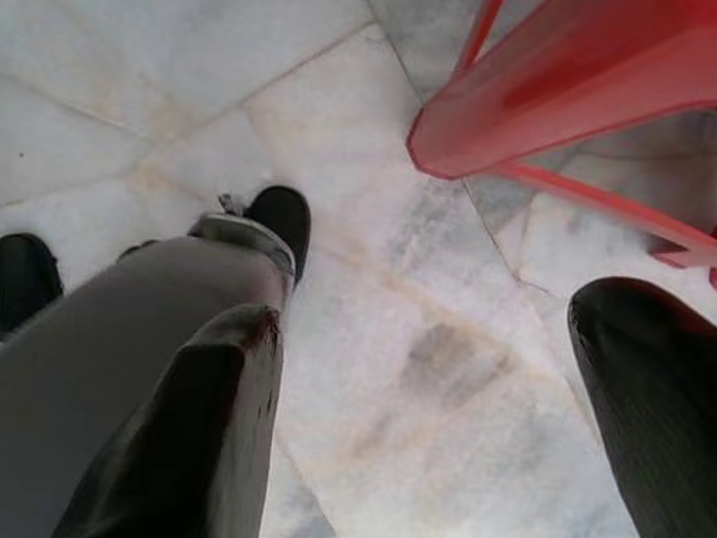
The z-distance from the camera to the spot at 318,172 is 0.621 meters.
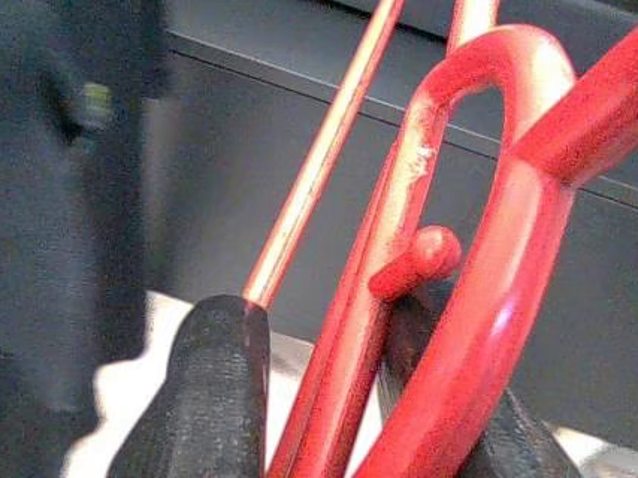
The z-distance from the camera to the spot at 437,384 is 0.055 meters.
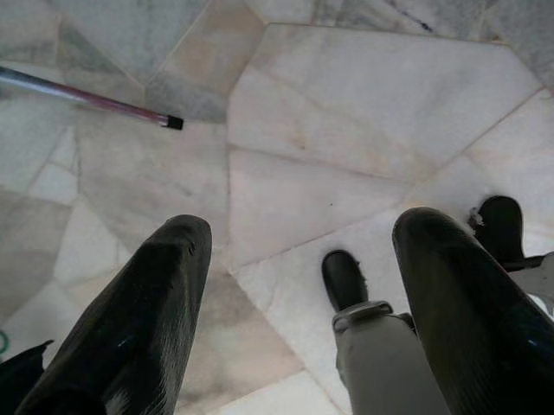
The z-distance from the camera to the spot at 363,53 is 0.630 meters.
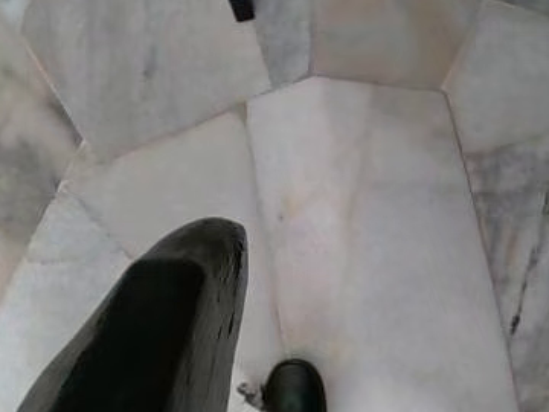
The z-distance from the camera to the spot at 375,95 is 0.722 meters.
